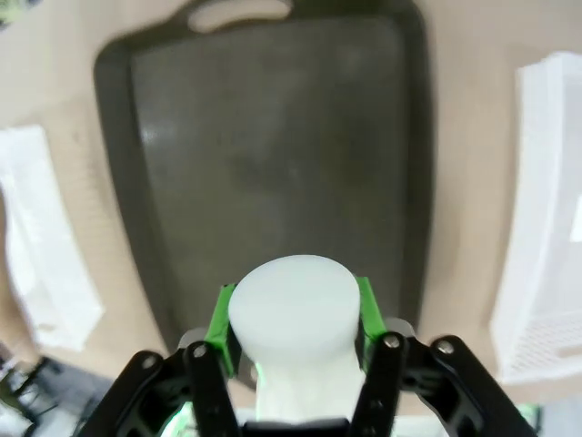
Input: Find the depth of pixel 188,58. Tell me briefly.
Output: Along the camera's viewing axis, pixel 188,58 is 24.2cm out.
Input: which of pixel 118,341 and pixel 464,186 does the camera see from farther away
Tell me briefly.
Output: As for pixel 118,341 and pixel 464,186, the farther away is pixel 118,341.
Input: Depth check: is pixel 140,49 in front of pixel 508,421 from the camera's point of view? (yes/no)
Output: No.
Input: Let me know the depth of pixel 388,419. Tell me briefly.
Output: The distance between the lens and pixel 388,419 is 7.0cm.
Input: What's the camera depth reading for pixel 38,27? Tell me briefly.
Output: From where the picture was taken, pixel 38,27 is about 24.5cm away.
Input: Quick check: how far is pixel 118,341 from pixel 508,421? Tell me briefly.
Output: The straight-line distance between pixel 118,341 and pixel 508,421 is 48.5cm.
